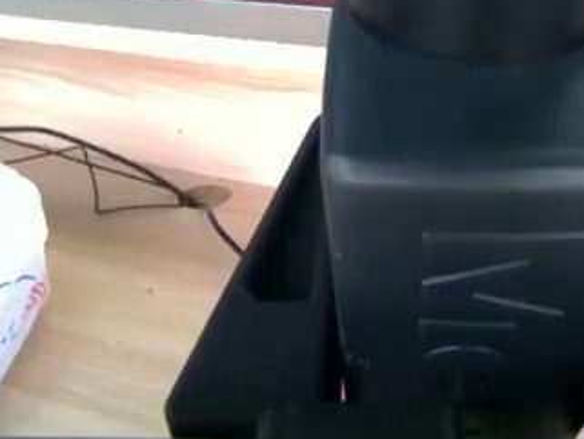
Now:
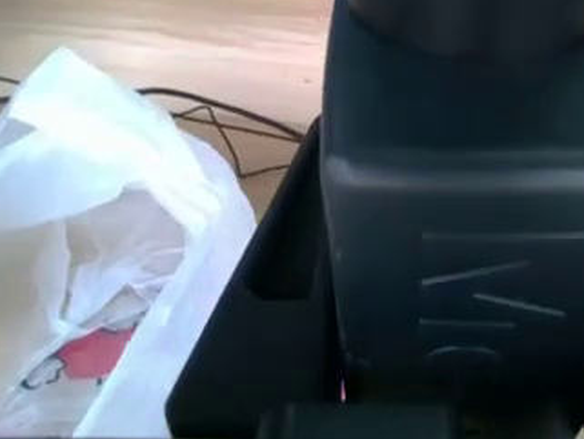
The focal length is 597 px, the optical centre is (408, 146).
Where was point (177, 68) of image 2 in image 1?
[71, 113]
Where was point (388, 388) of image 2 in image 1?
on the gripper
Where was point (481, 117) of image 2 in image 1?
on the gripper
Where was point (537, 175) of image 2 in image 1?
on the gripper
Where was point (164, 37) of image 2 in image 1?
[60, 85]
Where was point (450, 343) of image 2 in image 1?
on the gripper
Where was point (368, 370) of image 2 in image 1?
on the gripper
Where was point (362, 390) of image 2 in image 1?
on the gripper
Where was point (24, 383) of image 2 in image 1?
out of view
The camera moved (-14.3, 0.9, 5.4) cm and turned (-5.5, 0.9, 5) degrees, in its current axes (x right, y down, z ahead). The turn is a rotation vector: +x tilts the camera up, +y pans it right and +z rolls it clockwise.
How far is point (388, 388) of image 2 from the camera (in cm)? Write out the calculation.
Same point in image 1: it moves with the camera, so can't triangulate
Depth by eye ≈ 7.9 cm
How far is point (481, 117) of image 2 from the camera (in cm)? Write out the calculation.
Same point in image 1: it moves with the camera, so can't triangulate
Depth by eye ≈ 6.1 cm
